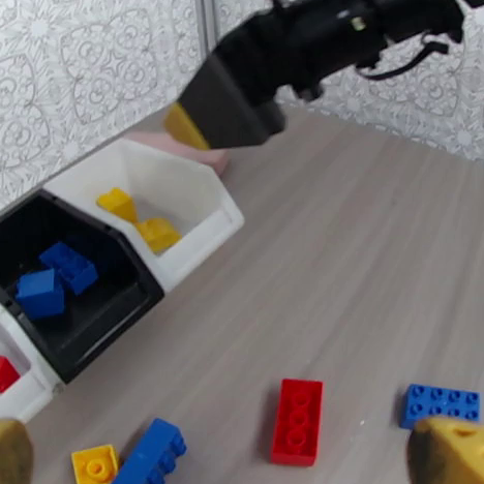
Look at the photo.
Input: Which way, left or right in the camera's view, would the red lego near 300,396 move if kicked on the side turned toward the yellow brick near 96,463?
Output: Right.
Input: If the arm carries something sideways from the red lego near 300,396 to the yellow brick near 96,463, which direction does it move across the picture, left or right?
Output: Left.
